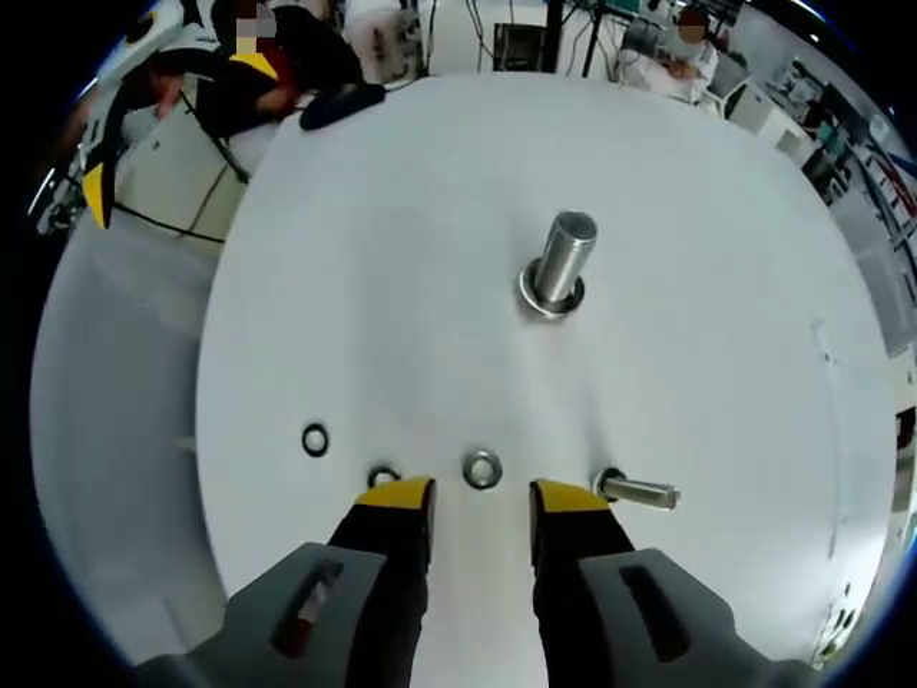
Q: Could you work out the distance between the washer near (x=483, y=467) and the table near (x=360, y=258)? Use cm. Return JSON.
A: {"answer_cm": 15}
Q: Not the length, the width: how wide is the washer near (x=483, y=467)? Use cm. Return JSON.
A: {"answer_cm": 2}
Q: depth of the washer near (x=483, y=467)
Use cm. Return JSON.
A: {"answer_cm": 14}
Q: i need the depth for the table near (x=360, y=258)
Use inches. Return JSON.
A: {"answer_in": 7}
